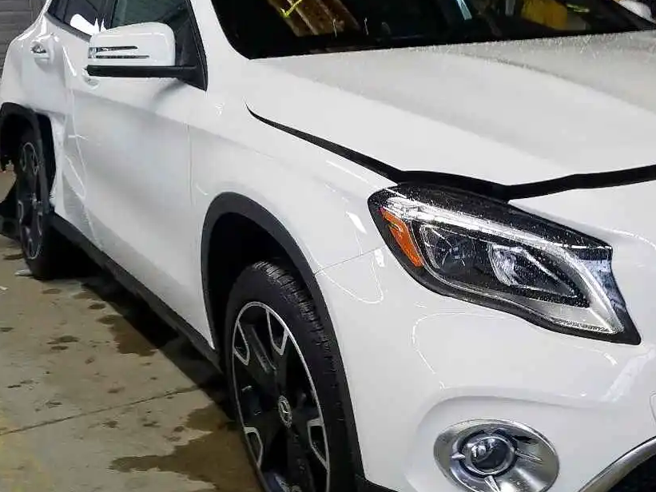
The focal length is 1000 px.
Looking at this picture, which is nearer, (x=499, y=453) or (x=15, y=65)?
(x=499, y=453)

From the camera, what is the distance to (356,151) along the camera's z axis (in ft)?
6.32

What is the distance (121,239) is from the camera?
3.25 metres

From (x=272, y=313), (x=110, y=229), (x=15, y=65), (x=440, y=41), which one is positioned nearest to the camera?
(x=272, y=313)

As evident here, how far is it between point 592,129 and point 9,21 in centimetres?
807

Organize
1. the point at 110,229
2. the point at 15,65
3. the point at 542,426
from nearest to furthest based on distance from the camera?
the point at 542,426 → the point at 110,229 → the point at 15,65

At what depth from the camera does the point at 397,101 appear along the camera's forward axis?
6.64ft

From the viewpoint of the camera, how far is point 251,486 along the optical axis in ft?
8.84

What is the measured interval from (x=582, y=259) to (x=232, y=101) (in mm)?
1031

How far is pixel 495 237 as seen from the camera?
5.58 feet

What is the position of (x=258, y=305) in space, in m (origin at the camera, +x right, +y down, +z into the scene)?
(-0.15, 0.13, 2.23)

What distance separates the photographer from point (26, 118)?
4.34 metres

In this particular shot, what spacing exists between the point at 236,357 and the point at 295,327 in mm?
435

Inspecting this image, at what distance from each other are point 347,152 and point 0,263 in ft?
11.8

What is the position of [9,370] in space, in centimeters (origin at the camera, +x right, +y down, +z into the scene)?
(-112, 45, 366)

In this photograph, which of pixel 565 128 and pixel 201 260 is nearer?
pixel 565 128

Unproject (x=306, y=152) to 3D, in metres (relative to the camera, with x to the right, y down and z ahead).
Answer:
(-0.04, -0.19, 2.05)

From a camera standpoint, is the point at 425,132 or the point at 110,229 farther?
the point at 110,229

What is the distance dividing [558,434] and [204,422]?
1.70 m

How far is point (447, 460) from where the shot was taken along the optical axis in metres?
1.72

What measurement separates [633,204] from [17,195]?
3.68m

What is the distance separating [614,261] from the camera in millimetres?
1623

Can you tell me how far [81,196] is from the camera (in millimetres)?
3678
